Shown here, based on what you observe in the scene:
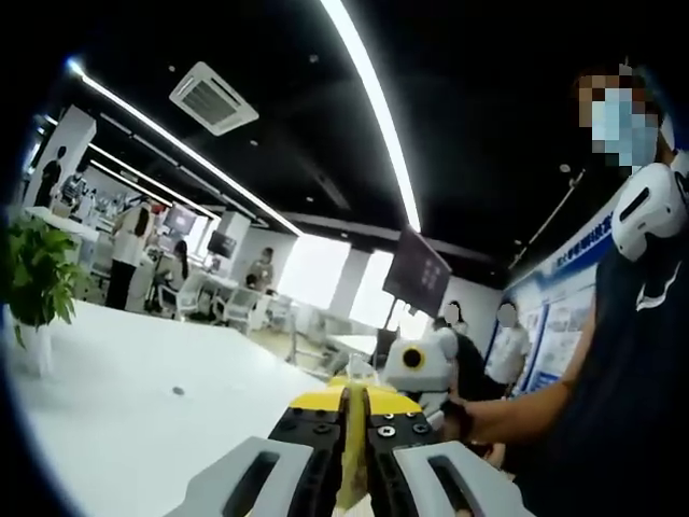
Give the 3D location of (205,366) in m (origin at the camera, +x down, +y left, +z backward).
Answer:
(0.302, 0.541, -0.644)

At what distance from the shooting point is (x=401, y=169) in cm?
199.1

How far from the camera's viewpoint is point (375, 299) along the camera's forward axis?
492.9cm

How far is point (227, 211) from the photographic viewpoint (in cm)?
557.0

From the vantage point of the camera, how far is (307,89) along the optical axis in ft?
4.687

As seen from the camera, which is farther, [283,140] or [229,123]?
[283,140]

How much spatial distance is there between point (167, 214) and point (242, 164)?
1466mm

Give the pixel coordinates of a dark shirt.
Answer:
[635,409]

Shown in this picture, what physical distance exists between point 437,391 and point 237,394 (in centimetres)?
63.6

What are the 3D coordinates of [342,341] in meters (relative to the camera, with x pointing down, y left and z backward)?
(0.665, 0.149, -2.484)

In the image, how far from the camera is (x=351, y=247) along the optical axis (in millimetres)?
5384

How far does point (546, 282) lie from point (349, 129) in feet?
9.597

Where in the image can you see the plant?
(38, 269)

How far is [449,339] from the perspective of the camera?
0.241 metres

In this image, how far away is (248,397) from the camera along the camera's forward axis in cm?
60.4

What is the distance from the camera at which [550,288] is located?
197.3cm

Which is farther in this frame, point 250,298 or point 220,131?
point 250,298

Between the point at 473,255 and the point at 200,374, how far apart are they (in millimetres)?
4138

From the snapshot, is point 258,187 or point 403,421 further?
point 258,187
